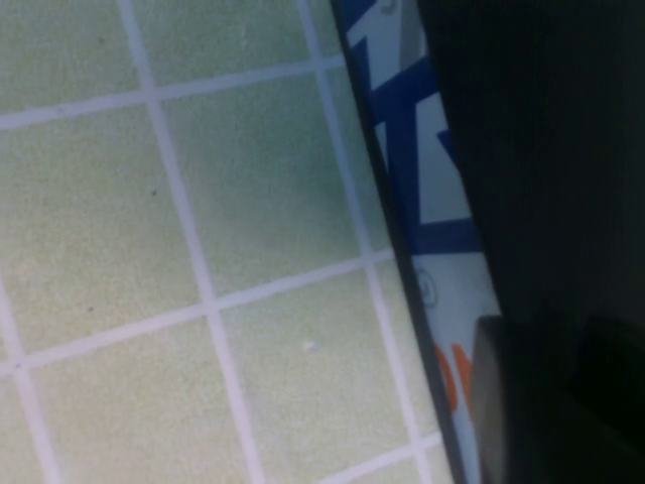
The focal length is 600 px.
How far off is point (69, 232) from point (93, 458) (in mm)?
47

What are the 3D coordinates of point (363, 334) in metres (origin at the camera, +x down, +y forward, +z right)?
(0.020, 0.145, 0.012)

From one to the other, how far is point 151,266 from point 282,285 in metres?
0.029

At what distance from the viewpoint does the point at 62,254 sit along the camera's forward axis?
0.125 meters

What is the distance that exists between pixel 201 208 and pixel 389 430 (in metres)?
0.069

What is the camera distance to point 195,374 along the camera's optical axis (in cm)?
13.3

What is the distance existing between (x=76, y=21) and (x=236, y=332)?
2.90 inches

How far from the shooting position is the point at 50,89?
0.411 feet

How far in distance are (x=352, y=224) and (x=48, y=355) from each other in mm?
72

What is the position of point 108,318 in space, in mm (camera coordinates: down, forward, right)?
(14, 127, -43)

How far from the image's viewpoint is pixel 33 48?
0.125 metres

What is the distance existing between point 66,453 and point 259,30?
0.100 meters

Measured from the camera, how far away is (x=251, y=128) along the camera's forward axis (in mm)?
138

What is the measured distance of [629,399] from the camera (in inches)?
3.92

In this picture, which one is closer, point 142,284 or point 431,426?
point 142,284

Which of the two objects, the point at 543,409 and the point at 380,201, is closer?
the point at 543,409

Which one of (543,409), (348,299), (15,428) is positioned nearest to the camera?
(543,409)

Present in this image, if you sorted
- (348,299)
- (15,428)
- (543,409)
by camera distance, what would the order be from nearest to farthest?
1. (543,409)
2. (15,428)
3. (348,299)

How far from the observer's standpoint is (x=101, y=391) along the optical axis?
0.127m

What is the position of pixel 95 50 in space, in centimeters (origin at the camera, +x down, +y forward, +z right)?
(-4.1, 12.8, -4.6)

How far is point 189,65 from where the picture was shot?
13.4 centimetres

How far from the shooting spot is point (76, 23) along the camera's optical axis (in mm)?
127

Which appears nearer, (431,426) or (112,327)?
(112,327)
